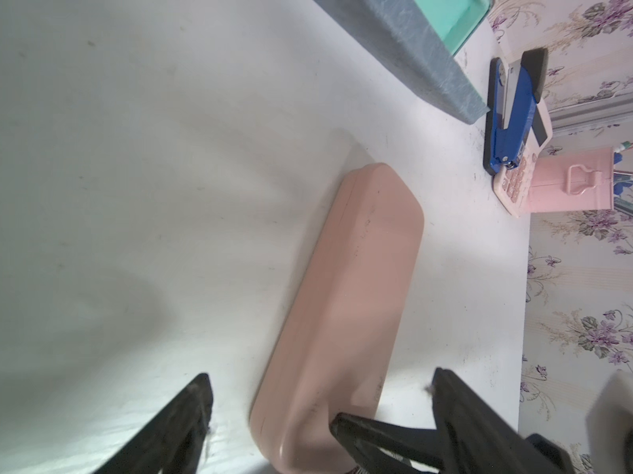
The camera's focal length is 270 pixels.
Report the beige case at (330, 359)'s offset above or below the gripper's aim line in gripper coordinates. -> 2.9 cm down
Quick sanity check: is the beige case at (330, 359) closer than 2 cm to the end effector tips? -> no
